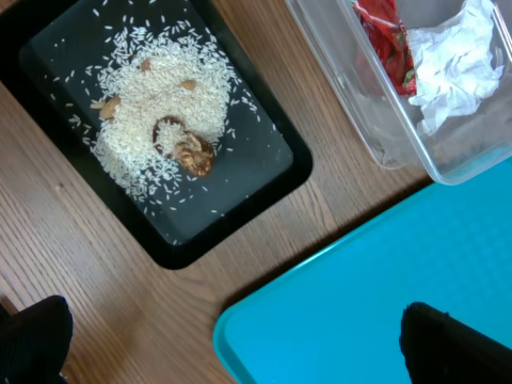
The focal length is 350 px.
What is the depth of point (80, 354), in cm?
39.6
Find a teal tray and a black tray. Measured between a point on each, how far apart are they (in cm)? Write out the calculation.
Teal tray: at (465, 251), depth ≈ 40.6 cm
Black tray: at (43, 38), depth ≈ 32.0 cm
Difference across the image ≈ 49.8 cm
Depth difference = 40.6 - 32.0 = 8.6 cm
Straight-line distance = √(difference across the image² + depth difference²) = √(49.8² + 8.6²) = 50.5 cm
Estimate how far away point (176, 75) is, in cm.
33.5
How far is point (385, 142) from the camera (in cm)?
36.5
